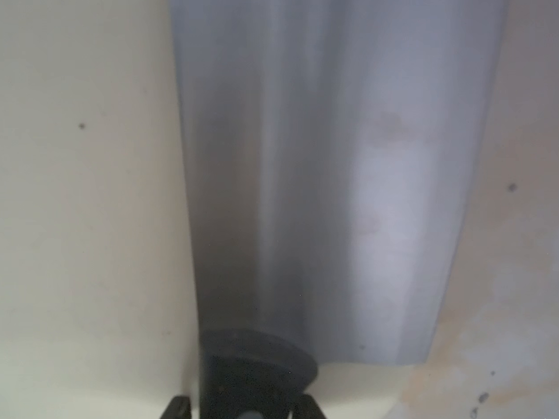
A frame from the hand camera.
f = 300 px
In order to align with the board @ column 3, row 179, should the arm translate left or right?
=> left
